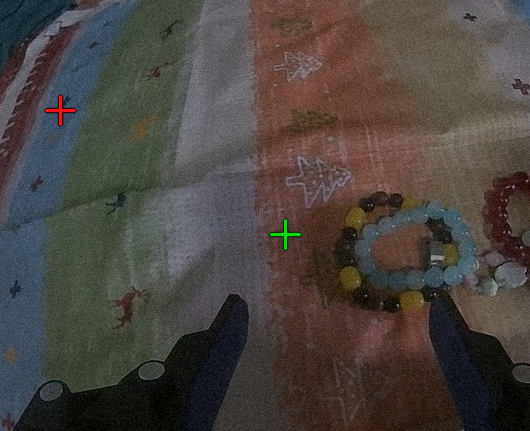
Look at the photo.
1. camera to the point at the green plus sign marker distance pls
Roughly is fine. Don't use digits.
Nine inches.
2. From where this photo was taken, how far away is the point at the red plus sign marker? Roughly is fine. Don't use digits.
Fourteen inches.
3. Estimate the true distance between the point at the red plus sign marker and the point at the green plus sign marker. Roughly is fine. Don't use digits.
Twelve inches.
